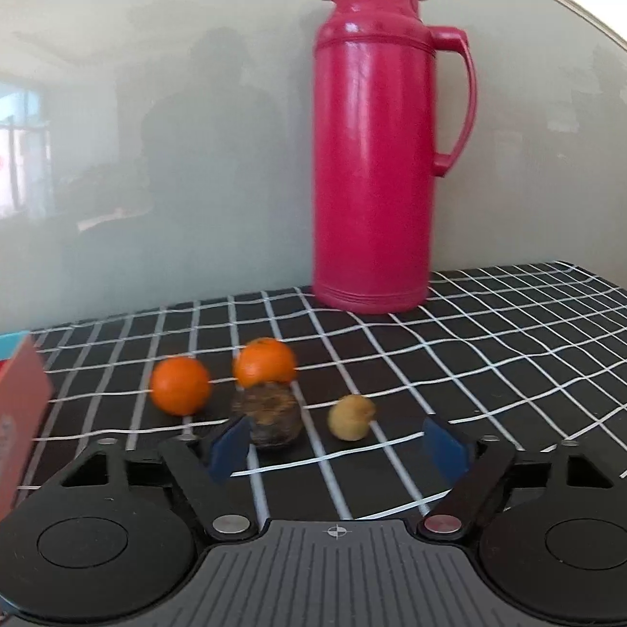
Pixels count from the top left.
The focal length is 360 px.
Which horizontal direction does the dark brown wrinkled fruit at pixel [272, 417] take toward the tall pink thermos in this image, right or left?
right

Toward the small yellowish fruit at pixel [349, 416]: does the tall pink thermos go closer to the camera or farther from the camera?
closer

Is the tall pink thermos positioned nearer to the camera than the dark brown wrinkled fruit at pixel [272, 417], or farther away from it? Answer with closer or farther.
farther

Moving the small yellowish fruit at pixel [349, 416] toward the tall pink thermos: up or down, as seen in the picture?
up

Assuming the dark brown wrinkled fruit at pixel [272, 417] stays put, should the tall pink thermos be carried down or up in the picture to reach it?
down

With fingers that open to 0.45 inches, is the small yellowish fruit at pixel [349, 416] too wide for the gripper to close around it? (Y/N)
Y

